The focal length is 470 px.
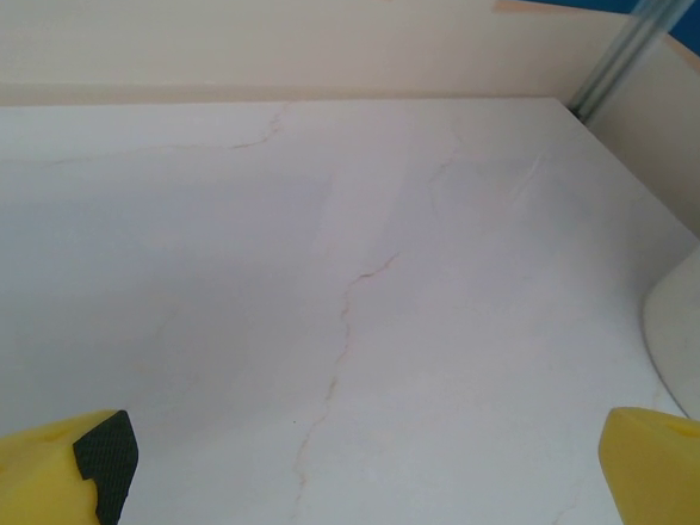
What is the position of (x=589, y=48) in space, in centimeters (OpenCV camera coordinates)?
(33.2, -29.7, 63.5)

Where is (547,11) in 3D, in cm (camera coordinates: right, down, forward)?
(23.7, -30.1, 55.0)

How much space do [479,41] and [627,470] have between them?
1.828ft

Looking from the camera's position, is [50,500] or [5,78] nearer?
[50,500]

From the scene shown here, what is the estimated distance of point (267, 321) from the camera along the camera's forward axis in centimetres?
32.5

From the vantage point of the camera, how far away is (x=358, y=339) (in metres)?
0.336

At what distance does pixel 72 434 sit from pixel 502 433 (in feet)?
0.976

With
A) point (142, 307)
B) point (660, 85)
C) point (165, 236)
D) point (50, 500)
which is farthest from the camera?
point (660, 85)

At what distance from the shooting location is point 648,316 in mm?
423

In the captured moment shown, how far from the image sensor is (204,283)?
32.9 centimetres

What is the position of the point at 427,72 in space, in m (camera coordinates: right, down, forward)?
(0.092, -0.225, 0.549)

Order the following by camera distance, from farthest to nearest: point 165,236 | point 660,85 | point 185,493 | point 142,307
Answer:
1. point 660,85
2. point 165,236
3. point 142,307
4. point 185,493

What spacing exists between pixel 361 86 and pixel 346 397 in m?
0.363

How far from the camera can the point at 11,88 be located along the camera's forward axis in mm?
379

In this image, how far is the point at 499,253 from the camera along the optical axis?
1.429 ft

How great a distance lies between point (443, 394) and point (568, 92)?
1.872ft

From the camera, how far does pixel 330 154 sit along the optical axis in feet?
1.496

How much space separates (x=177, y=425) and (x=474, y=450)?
0.612 ft

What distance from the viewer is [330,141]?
46.8 cm

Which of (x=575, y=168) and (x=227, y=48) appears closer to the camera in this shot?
(x=227, y=48)

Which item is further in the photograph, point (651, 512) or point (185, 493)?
point (185, 493)

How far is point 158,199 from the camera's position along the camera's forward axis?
36.3cm

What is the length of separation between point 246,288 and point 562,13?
51.6 cm
